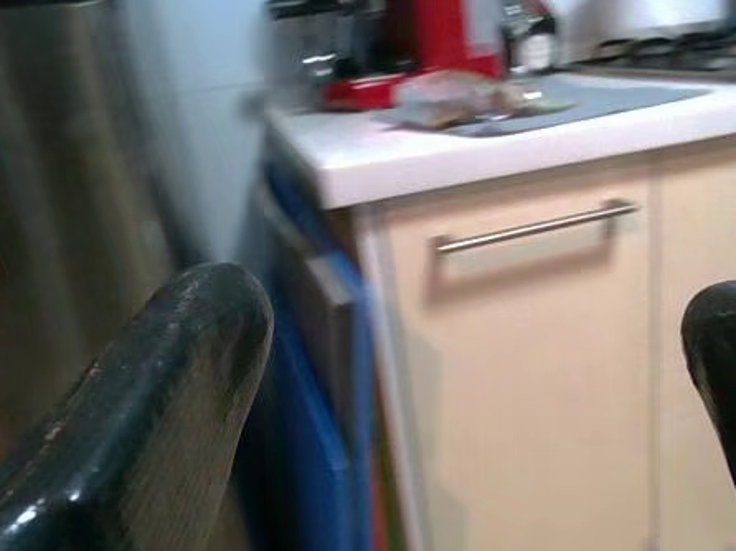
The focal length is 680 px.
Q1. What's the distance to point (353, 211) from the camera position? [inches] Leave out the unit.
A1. 21.5

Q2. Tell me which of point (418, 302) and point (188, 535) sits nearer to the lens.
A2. point (188, 535)

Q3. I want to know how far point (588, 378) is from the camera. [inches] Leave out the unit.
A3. 26.3

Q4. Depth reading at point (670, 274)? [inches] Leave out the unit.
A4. 25.6

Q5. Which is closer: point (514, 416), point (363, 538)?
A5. point (363, 538)

